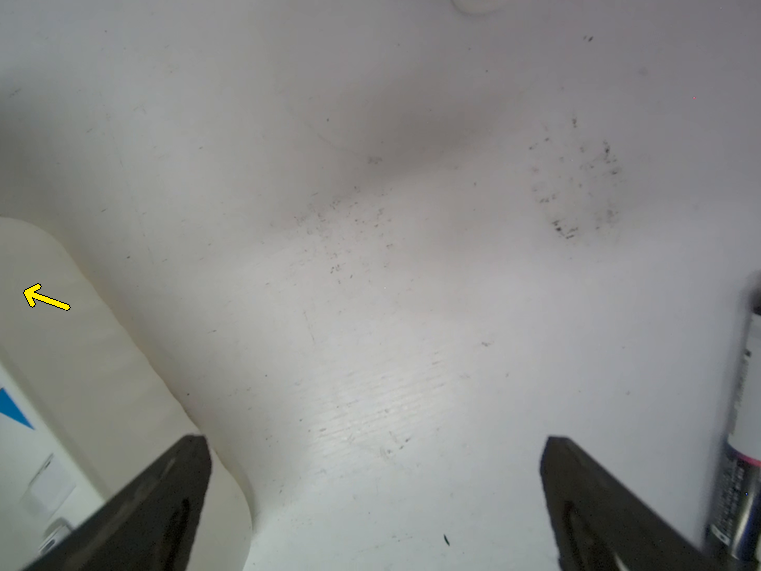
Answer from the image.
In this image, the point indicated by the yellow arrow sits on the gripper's left.
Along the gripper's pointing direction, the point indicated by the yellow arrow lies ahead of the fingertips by 62 millimetres.
